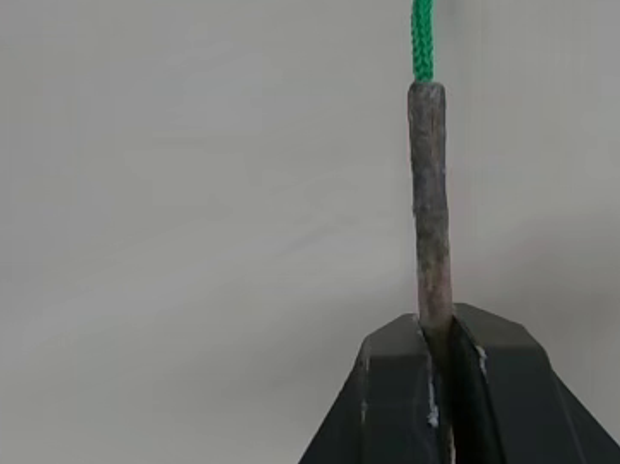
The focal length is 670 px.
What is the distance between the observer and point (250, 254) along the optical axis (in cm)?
12.2

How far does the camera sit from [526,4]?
0.124m

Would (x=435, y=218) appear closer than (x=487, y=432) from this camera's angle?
No

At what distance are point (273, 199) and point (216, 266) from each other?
0.052 ft

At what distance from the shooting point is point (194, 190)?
12.6 centimetres

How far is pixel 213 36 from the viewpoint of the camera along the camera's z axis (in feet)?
0.432

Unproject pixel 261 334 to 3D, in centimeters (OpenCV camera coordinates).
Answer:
(-0.8, 1.8, 11.8)

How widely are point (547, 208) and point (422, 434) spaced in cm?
6.4

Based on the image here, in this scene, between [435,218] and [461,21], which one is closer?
[435,218]

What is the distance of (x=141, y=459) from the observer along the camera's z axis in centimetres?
11.6

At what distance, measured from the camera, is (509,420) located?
65 mm

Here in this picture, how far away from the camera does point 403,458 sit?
0.062 m

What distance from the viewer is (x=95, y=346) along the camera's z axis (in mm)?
122

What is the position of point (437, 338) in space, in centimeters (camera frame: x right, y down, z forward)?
(1.8, 1.5, 9.0)

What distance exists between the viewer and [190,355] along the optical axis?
4.70 inches

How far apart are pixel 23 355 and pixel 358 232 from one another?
64mm

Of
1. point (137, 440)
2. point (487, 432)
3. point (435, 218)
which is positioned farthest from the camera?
point (137, 440)

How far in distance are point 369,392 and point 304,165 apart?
0.061 m

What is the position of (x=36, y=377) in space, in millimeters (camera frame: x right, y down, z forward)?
(-49, 26, 122)

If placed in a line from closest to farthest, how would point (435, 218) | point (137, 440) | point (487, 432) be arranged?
point (487, 432), point (435, 218), point (137, 440)

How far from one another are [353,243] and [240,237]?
0.81 inches

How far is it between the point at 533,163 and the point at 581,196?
0.010m
